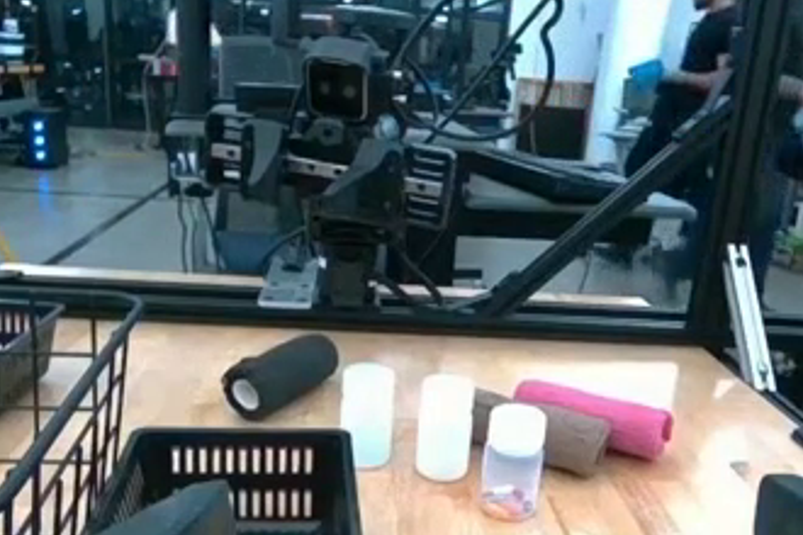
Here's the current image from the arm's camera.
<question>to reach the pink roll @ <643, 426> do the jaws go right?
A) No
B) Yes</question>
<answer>B</answer>
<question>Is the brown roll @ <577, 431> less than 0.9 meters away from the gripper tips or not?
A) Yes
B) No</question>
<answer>A</answer>
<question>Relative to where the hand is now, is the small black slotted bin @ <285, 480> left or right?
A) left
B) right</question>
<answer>A</answer>
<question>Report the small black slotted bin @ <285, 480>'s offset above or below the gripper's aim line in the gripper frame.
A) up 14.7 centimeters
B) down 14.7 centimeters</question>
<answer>B</answer>
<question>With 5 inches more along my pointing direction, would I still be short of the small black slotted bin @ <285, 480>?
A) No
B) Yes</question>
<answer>B</answer>
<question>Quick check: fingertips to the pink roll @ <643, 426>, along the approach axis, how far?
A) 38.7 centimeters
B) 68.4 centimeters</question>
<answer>A</answer>
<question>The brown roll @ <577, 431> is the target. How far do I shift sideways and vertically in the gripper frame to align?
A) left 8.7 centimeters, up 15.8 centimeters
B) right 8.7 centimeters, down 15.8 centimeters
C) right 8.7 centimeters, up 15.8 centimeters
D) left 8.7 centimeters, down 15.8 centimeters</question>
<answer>B</answer>
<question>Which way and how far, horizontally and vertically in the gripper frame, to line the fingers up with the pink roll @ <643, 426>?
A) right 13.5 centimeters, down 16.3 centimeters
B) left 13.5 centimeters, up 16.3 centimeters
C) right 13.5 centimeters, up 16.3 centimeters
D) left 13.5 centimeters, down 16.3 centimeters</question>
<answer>A</answer>
